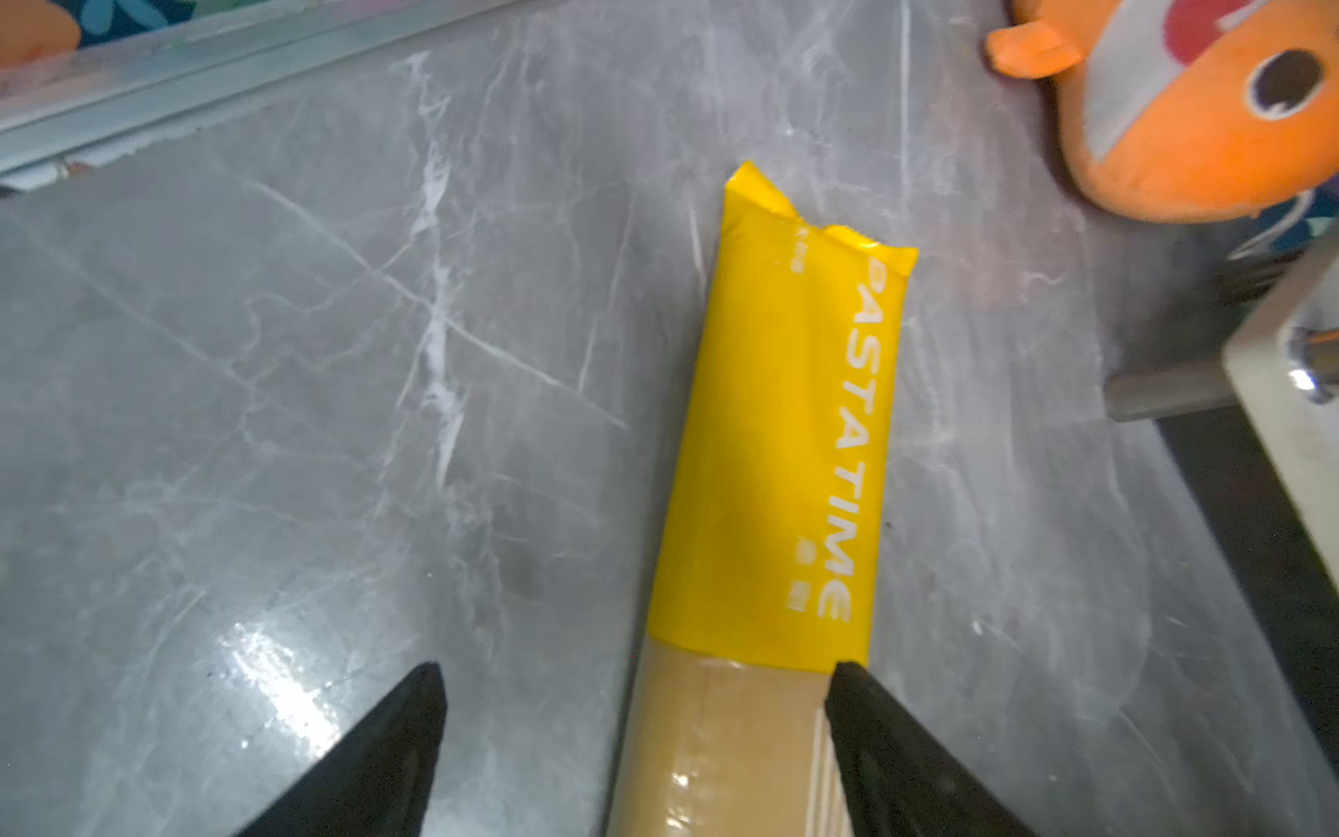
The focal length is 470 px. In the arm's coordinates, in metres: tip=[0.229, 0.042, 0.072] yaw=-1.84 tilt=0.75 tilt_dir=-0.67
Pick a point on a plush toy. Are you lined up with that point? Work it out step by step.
Plush toy: at (1197, 88)
Going straight down, the gripper lands at: (576, 634)
Error right in the image ≈ 0.252 m
Error up in the image ≈ 0.204 m
Image right, in the arm's axes = (cos(yaw), sin(yaw)) = (cos(-1.84), sin(-1.84)) = (-0.266, -0.964)
Image up, in the arm's axes = (-sin(yaw), cos(yaw)) = (0.964, -0.266)
Move = error right × image right + error up × image up = 0.252 × (-0.266, -0.964) + 0.204 × (0.964, -0.266) = (0.130, -0.297) m
Target = tip + move = (0.229, 0.042) + (0.130, -0.297) = (0.359, -0.255) m
Distance to move = √(0.130² + (-0.297)²) = 0.324 m
Lined up (within 0.02 m)? 0.324 ≥ 0.02, so no
